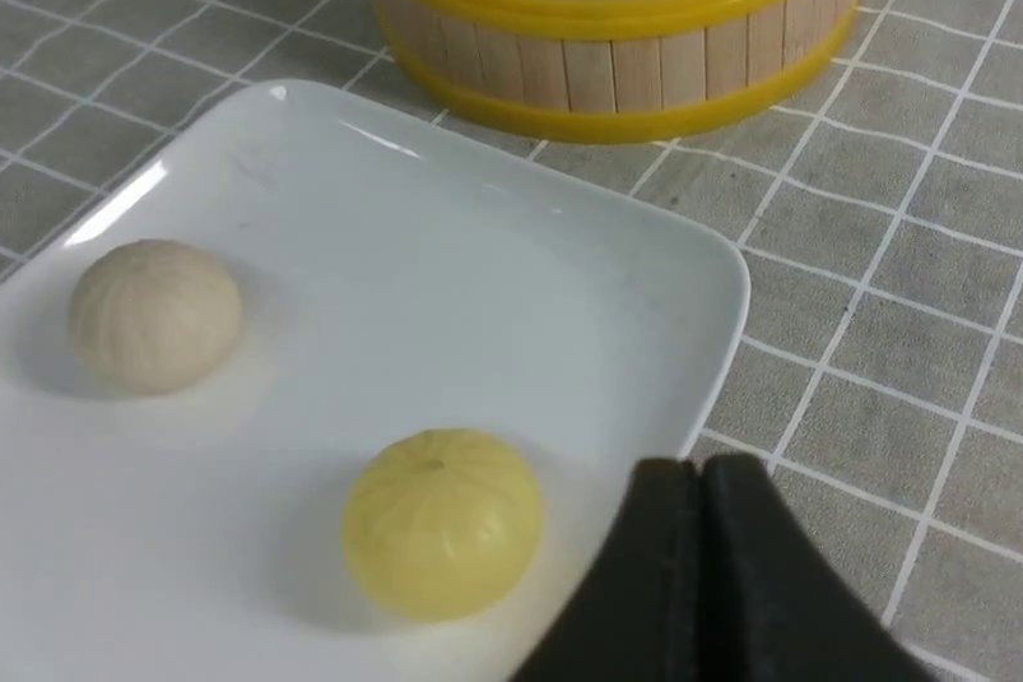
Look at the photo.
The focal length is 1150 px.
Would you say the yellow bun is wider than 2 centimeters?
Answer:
yes
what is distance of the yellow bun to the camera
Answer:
30.4 centimeters
